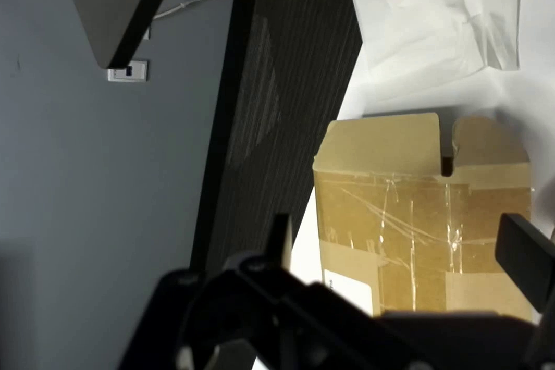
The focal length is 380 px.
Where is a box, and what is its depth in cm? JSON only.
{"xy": [422, 219], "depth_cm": 21.4}
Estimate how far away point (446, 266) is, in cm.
21.0
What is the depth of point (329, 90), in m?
1.290
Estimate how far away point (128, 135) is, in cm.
133.1
